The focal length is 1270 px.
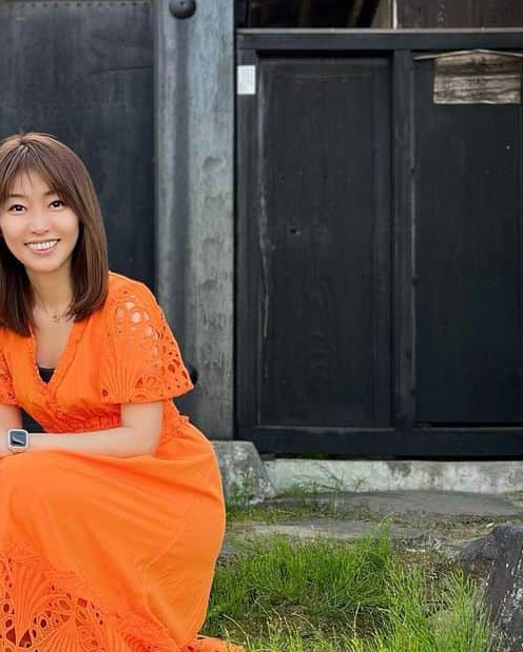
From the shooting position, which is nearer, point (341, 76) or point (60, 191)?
point (60, 191)

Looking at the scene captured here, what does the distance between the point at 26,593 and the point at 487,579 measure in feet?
4.18

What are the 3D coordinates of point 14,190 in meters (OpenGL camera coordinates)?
(-0.60, 0.33, -3.08)

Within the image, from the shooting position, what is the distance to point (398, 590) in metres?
3.60

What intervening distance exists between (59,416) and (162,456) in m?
0.29

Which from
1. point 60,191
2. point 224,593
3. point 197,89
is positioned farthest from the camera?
point 197,89

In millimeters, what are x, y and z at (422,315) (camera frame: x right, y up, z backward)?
(768, 44, -6229)

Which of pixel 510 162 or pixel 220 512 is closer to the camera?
pixel 220 512

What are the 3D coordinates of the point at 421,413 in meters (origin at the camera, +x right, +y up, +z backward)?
(0.77, -0.42, -6.18)

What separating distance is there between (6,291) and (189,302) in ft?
8.52

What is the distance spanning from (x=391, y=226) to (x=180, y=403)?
1.35 meters

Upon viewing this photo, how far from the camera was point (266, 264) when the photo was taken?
620 cm

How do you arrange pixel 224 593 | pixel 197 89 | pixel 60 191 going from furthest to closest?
1. pixel 197 89
2. pixel 224 593
3. pixel 60 191

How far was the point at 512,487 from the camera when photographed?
587cm

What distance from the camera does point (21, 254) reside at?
3.10 m

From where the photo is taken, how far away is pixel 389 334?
244 inches

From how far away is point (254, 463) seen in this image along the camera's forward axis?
5586 mm

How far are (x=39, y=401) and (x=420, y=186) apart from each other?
3.41 m

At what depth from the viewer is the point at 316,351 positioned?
20.3 ft

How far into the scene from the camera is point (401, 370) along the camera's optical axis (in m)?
6.16

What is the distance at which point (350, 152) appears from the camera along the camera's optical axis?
20.5 ft

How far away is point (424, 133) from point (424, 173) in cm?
19
